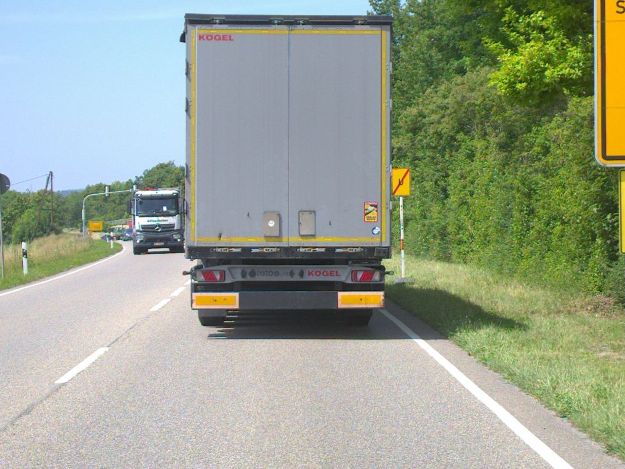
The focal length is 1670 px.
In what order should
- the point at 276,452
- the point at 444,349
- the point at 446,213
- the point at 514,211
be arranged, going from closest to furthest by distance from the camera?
the point at 276,452 → the point at 444,349 → the point at 514,211 → the point at 446,213

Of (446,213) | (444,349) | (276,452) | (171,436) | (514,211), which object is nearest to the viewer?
(276,452)

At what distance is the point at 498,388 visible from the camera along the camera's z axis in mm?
15154

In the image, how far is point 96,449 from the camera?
1102 centimetres

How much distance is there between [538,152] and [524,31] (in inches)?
215

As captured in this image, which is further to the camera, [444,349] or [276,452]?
[444,349]

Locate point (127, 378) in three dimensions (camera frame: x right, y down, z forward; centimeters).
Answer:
(-174, 135, 1576)

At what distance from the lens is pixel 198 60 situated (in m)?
19.4

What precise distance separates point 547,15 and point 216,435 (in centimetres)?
2677

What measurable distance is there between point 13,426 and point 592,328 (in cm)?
1192

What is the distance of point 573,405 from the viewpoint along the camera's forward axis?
43.3 feet

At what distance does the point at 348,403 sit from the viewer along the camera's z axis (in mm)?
13851

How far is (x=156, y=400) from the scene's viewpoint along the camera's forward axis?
45.8 ft

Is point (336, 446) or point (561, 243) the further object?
point (561, 243)

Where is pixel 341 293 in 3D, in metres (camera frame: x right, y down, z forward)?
(0.37, 0.74, 21.05)

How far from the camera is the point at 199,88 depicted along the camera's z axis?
63.9ft

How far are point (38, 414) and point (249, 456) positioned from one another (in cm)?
275

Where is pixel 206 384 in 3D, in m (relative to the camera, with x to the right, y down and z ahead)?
(-0.97, 1.37, 15.33)

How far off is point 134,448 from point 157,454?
12.2 inches

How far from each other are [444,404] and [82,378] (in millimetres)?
3878

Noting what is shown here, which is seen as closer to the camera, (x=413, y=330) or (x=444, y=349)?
(x=444, y=349)

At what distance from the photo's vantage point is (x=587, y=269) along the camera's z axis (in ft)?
98.3

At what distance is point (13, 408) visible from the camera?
44.0 feet
